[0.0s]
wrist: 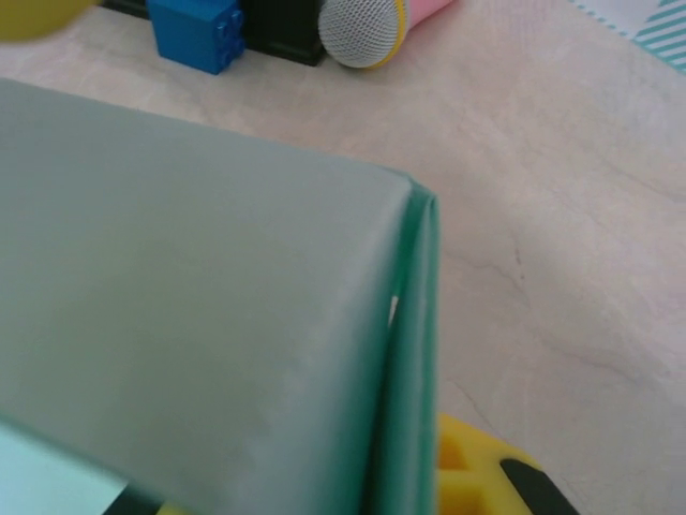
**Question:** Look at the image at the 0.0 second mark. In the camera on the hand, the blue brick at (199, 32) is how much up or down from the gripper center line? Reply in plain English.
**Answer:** Move 0.083m up.

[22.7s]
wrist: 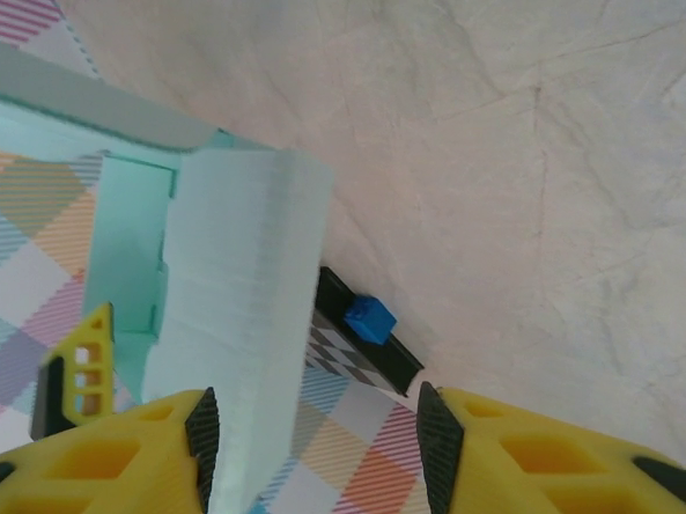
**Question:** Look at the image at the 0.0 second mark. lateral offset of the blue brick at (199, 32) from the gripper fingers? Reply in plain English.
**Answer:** Should be 0.079m left.

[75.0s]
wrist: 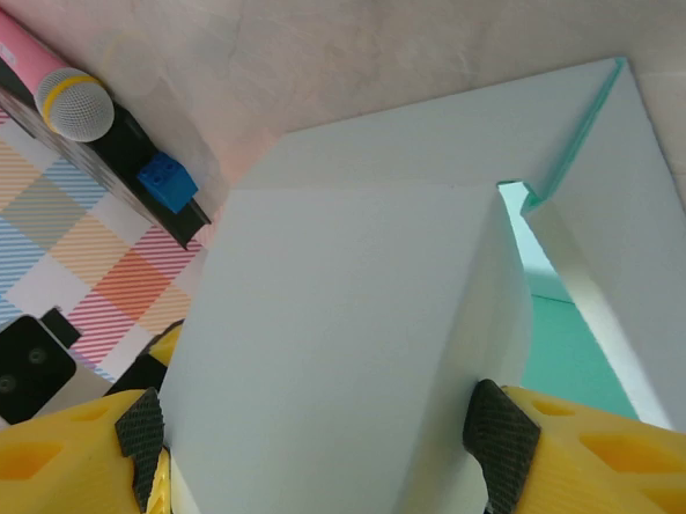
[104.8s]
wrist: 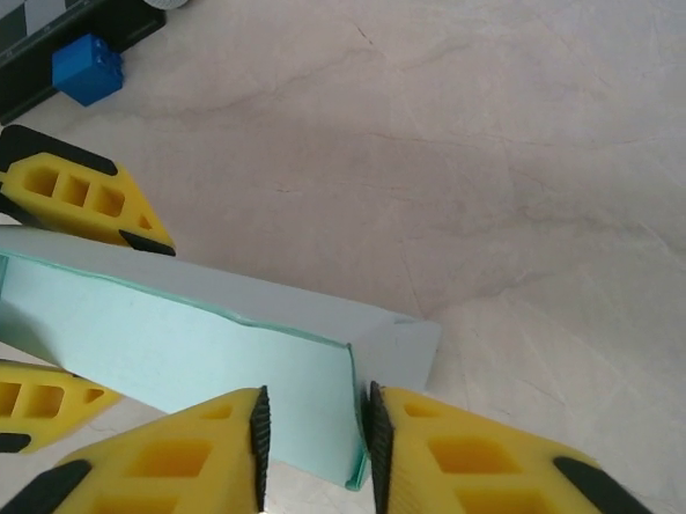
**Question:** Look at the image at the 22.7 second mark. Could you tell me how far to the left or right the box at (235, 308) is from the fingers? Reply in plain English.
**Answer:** It's 0.025m left.

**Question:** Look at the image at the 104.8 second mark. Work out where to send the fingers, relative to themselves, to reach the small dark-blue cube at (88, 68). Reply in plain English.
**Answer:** Approximately 0.167m left, 0.039m up and 0.287m forward.

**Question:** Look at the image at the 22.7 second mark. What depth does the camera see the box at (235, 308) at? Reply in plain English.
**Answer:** 0.143m or so.

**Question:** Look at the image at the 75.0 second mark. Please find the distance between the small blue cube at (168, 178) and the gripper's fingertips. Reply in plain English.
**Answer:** My estimate: 0.339m.

